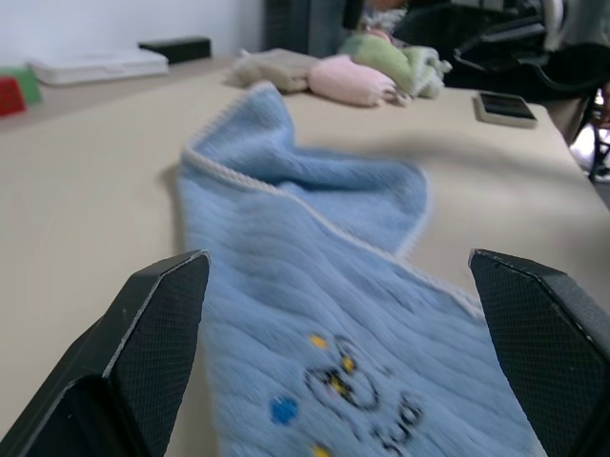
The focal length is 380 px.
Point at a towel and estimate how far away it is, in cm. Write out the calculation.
Location: (350, 83)
Edge pixels: (313, 68), (406, 99)
Span in pixels = √((406 − 313)² + (99 − 68)²) = 98 px
True span ≈ 15.5 cm
Depth = focal length × true span ÷ span in pixels = 380 × 15.5 ÷ 98 = 60.1 cm
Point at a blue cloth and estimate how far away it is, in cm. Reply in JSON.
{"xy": [341, 354], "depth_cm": 16.3}
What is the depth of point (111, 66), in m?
0.583
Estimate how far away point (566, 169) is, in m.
0.405
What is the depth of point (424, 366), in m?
0.170
